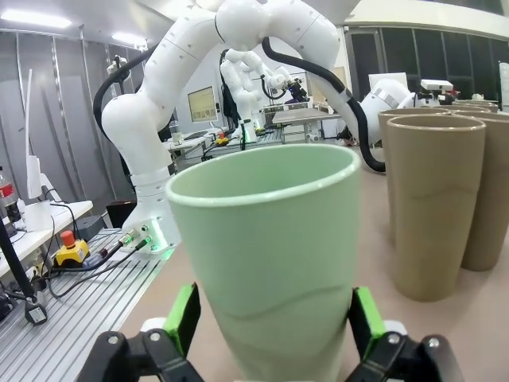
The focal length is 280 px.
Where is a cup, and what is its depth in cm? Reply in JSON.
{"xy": [275, 262], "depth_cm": 8.7}
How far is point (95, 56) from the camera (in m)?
3.486
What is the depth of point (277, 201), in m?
0.078
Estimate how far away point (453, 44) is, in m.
4.736
